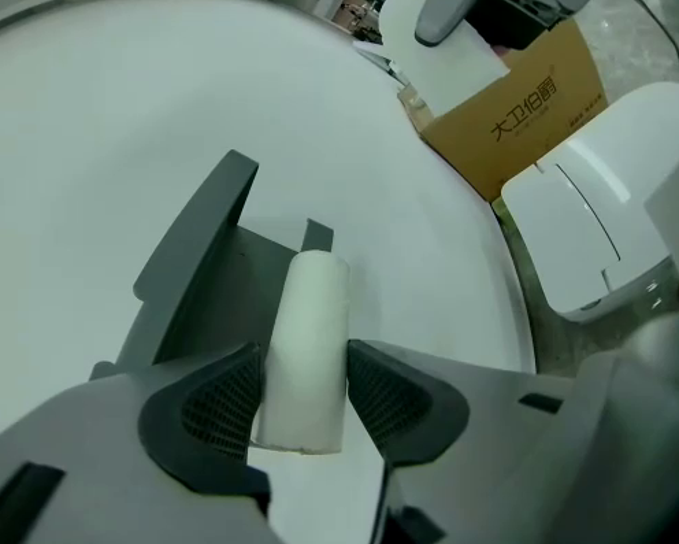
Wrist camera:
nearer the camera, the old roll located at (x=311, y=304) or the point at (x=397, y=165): the old roll located at (x=311, y=304)
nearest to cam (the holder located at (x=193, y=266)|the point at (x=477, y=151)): the holder located at (x=193, y=266)
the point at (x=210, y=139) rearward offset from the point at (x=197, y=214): 11 cm
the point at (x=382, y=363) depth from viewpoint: 8 cm
